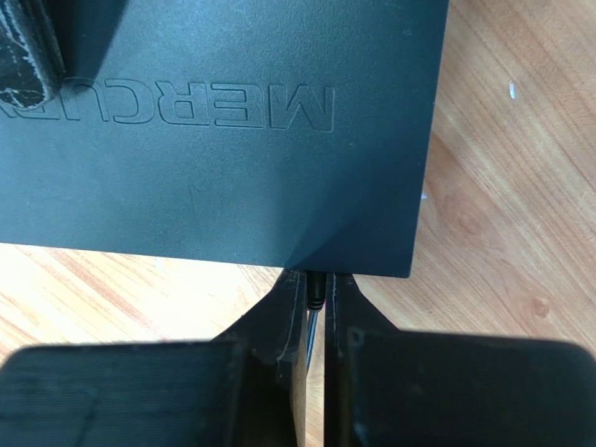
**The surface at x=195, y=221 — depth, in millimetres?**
121 mm or so.

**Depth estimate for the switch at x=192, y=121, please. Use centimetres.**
10.6 cm.

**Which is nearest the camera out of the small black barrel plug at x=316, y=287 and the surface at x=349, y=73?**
The surface at x=349, y=73 is closer.

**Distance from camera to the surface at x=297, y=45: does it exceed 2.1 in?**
Yes.

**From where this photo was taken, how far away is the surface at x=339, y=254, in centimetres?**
I'd say 11.9 cm.

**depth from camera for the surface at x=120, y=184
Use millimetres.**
I'd say 118 mm.

